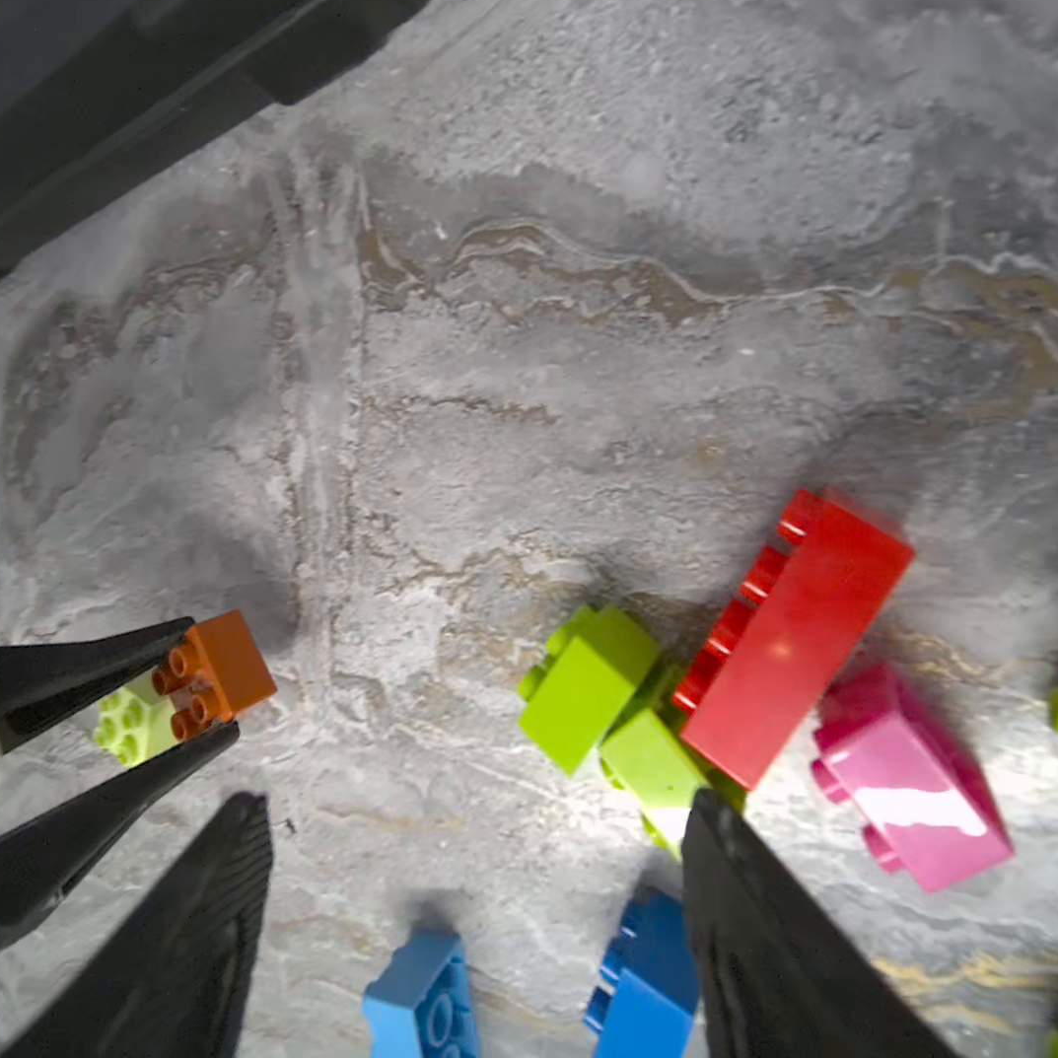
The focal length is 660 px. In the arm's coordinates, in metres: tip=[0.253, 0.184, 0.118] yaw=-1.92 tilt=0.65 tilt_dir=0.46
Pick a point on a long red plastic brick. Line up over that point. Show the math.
Long red plastic brick: at (791, 631)
Going straight down, the gripper lands at: (647, 651)
Offset right in the picture ≈ 0.035 m
Offset up in the picture ≈ 0.013 m
Picture right, in the arm's axes = (cos(yaw), sin(yaw)) = (cos(-1.92), sin(-1.92)) = (-0.342, -0.940)
Picture up, in the arm's axes = (-sin(yaw), cos(yaw)) = (0.940, -0.342)
Move = offset right × picture right + offset up × picture up = 0.035 × (-0.342, -0.940) + 0.013 × (0.940, -0.342) = (0.000, -0.037) m
Target = tip + move = (0.253, 0.184) + (0.000, -0.037) = (0.253, 0.147) m
Distance to move = √(0.000² + (-0.037)²) = 0.037 m
Lined up before the move (within 0.02 m)? 0.037 ≥ 0.02, so no
